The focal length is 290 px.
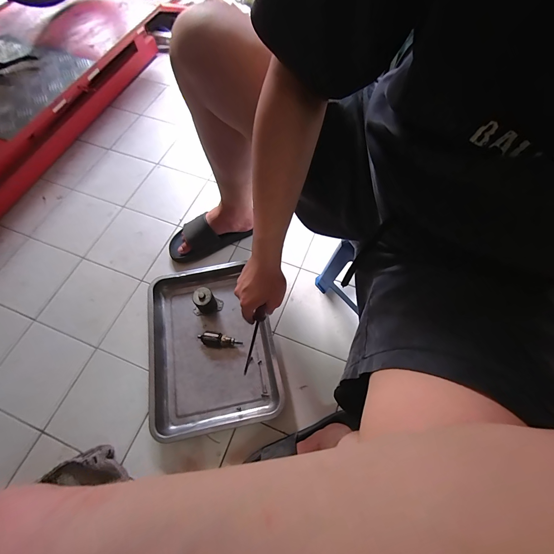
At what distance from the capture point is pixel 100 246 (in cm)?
83.3

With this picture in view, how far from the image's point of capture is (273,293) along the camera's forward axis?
0.458 metres

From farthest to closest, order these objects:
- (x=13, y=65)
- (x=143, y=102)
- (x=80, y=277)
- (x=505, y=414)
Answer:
(x=143, y=102) > (x=13, y=65) > (x=80, y=277) > (x=505, y=414)

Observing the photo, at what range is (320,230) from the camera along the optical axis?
50.2 cm

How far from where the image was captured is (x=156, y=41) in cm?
123.4

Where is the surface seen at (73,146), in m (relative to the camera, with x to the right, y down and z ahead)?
(-0.712, -0.456, 0.999)

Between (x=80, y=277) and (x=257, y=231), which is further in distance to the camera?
(x=80, y=277)

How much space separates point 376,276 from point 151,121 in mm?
1075

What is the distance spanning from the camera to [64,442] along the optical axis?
2.073 feet

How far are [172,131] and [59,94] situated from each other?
13.12 inches

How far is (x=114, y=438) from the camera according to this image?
24.93 inches

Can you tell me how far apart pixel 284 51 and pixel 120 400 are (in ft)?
2.444

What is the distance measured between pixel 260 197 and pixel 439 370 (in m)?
0.279

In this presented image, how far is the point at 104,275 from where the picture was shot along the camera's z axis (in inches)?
31.33

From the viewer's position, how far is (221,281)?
78.0 cm

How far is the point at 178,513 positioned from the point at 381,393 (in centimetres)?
20.8

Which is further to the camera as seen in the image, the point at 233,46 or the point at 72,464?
the point at 72,464

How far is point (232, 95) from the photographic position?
45.9 cm

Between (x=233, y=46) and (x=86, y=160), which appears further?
(x=86, y=160)

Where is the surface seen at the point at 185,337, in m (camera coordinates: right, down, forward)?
(-0.231, 0.152, 0.719)

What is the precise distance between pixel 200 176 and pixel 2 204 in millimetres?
609

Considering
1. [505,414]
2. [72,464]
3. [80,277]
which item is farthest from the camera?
[80,277]

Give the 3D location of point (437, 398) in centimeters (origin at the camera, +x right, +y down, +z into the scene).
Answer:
(12.0, 9.1, 21.2)
